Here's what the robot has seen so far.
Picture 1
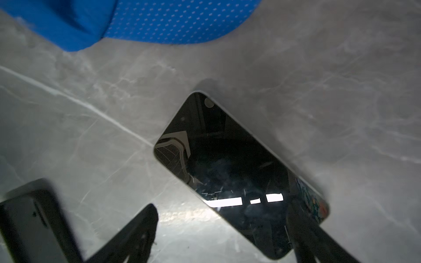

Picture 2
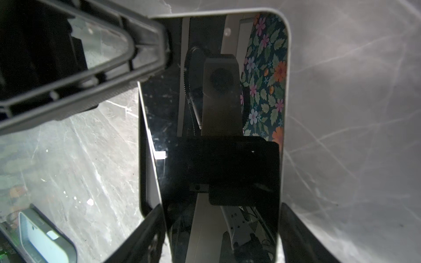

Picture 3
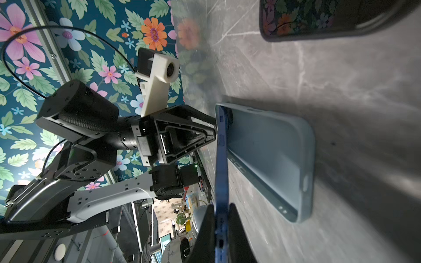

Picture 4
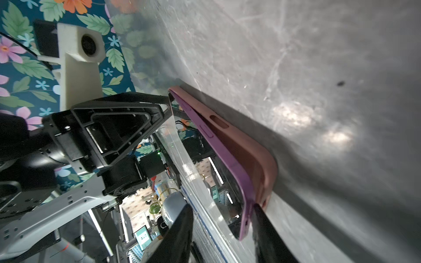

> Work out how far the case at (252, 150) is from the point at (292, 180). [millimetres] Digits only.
27
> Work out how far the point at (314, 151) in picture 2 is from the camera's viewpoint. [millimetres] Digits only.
98
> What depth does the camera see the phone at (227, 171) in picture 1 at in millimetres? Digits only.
130
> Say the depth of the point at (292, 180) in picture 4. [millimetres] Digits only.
84
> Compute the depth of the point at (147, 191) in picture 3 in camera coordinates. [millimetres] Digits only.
416
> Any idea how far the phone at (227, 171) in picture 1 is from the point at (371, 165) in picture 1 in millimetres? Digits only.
114
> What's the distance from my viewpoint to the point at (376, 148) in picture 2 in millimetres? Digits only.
87
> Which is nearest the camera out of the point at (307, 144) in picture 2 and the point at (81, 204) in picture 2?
point at (307, 144) in picture 2
